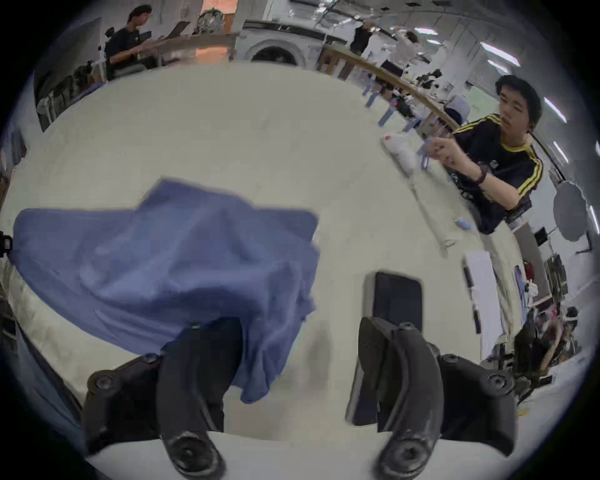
Along the camera's viewing axis, point 421,327 is 6.4 in out.
Between point 243,168 and point 361,150, the object deeper in the scene is point 361,150.
Point 388,202 sits 9.8 in from the camera.
